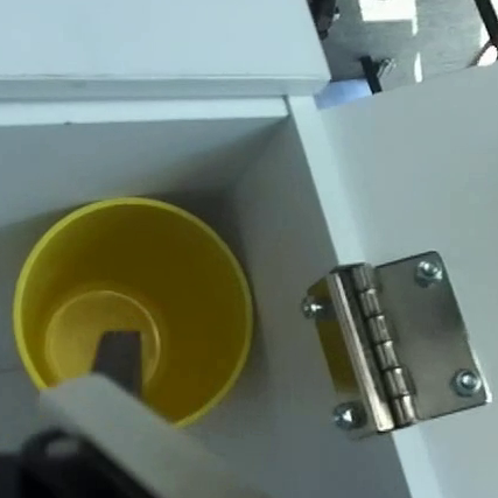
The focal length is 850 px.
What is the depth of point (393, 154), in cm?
25.4
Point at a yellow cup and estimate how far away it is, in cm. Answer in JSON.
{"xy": [132, 268], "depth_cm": 30.5}
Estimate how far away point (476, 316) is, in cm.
23.6
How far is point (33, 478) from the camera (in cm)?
10.7
